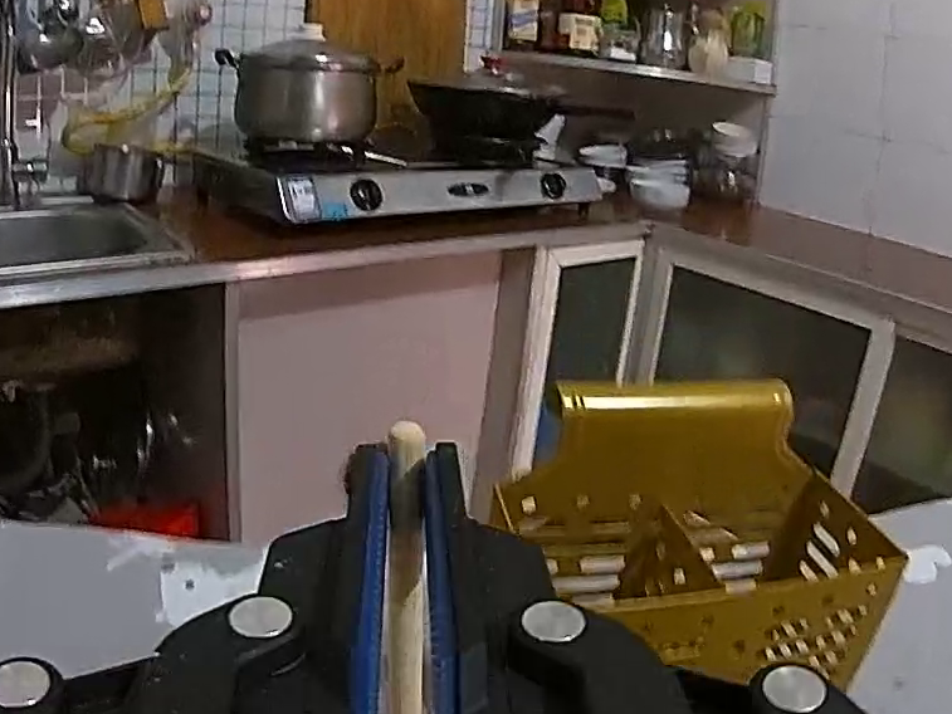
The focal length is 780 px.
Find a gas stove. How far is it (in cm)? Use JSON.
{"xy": [386, 179], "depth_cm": 121.8}
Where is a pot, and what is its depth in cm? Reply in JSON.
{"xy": [302, 88], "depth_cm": 122.9}
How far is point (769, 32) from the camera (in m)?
1.800
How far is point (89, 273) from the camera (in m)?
0.893
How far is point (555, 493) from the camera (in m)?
0.290
